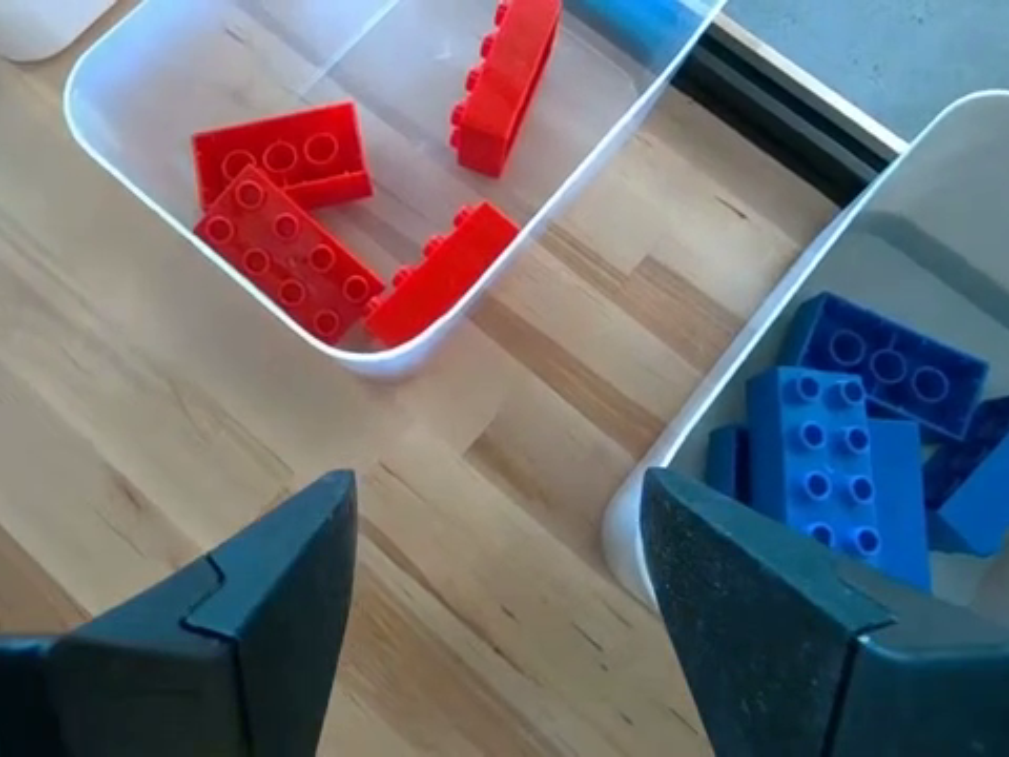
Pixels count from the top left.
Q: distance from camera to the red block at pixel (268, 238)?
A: From the viewpoint of this photo, the red block at pixel (268, 238) is 9.5 in away.
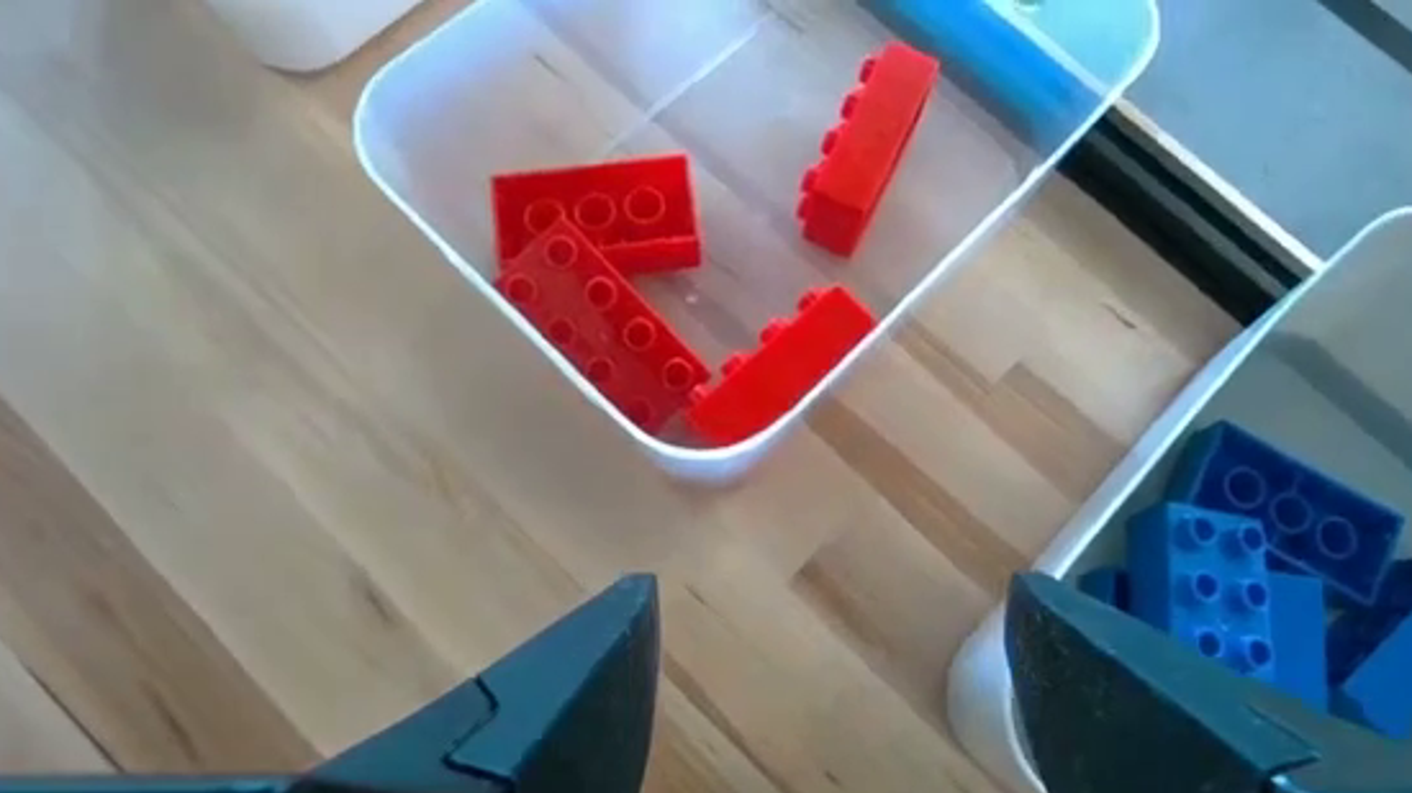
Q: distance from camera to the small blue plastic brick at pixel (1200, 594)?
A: From the viewpoint of this photo, the small blue plastic brick at pixel (1200, 594) is 9.1 in away.
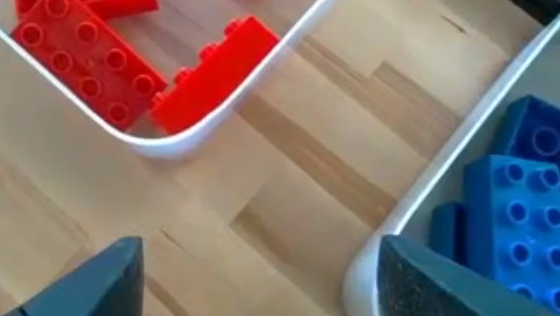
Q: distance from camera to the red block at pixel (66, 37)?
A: From the viewpoint of this photo, the red block at pixel (66, 37) is 9.5 in away.
